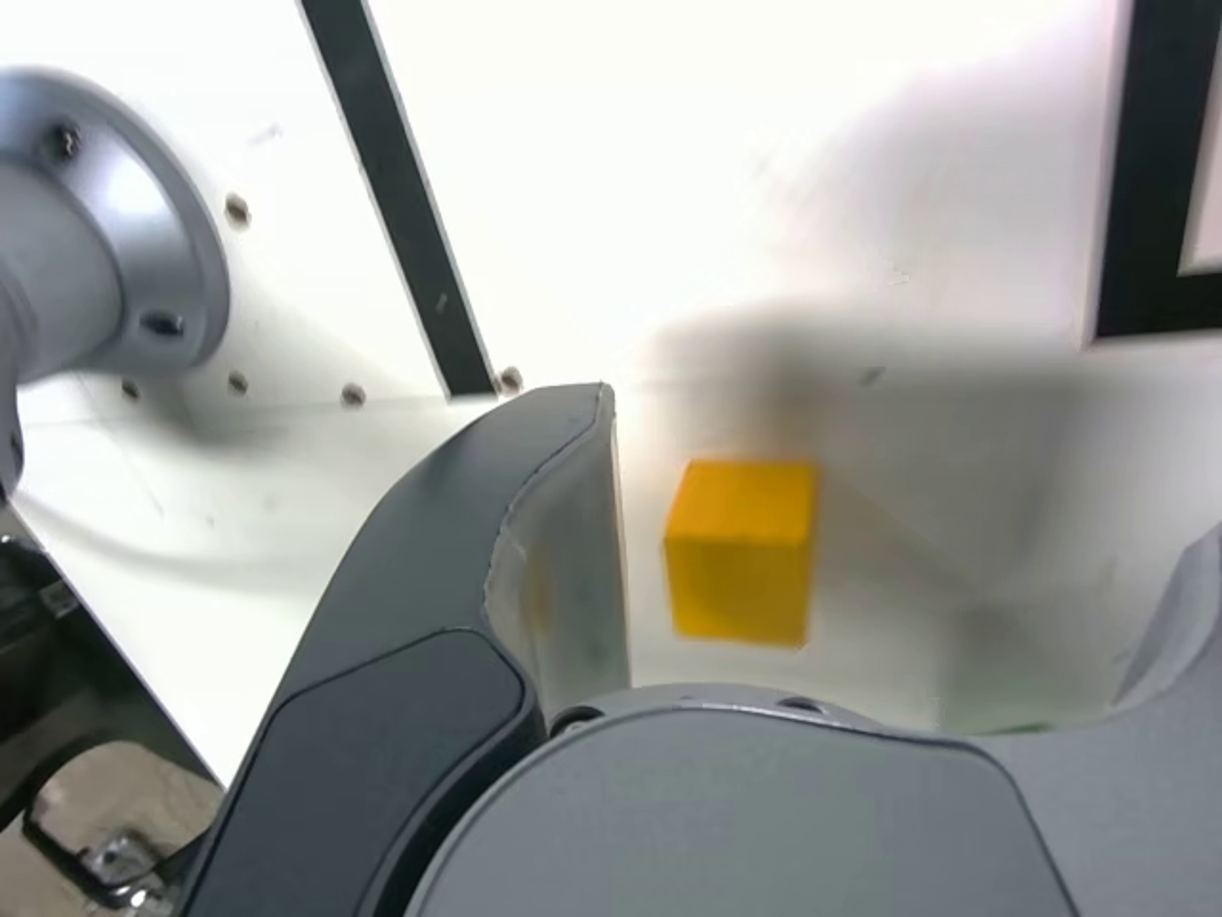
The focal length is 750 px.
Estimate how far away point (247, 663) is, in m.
0.397
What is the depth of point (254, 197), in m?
0.235
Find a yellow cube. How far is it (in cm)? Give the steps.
Position in the image: (739, 526)
Opposite edges: (734, 638), (743, 462)
Size in the image = √((743 - 734)² + (638 - 462)²) = 176 px
Physical size ≈ 5.3 cm
Depth = focal length · physical size / size in the image = 750 · 5.3 / 176 = 22.6 cm
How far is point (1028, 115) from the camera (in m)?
0.165
